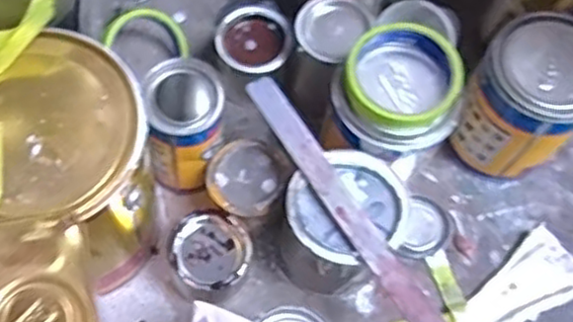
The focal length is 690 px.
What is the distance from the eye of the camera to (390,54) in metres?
0.62

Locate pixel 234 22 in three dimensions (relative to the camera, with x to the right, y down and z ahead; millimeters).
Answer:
(-53, -138, 702)

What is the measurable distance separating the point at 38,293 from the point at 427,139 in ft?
1.14

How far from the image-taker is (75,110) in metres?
0.49

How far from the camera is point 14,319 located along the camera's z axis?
37.4cm

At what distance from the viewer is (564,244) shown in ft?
2.35

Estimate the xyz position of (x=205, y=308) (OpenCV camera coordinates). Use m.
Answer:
(-0.060, 0.112, 0.513)

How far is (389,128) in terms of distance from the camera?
594mm

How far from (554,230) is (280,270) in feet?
0.91

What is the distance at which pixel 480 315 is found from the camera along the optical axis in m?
0.66

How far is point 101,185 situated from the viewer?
1.530 feet

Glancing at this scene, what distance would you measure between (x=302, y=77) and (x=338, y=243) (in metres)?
0.22

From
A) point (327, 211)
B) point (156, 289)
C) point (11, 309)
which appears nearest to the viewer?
point (11, 309)

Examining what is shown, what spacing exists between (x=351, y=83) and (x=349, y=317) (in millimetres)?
222

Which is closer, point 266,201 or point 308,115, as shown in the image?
point 266,201

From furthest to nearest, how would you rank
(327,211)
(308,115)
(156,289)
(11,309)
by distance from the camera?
(308,115), (156,289), (327,211), (11,309)

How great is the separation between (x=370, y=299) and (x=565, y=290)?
17.9cm

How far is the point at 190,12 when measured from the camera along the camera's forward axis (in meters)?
0.79

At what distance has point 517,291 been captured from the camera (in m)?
0.68

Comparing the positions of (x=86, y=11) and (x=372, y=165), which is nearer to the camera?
(x=372, y=165)

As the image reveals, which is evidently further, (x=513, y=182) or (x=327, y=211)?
(x=513, y=182)

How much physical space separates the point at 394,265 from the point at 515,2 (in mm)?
306

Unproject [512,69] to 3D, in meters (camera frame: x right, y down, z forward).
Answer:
(0.191, -0.077, 0.633)
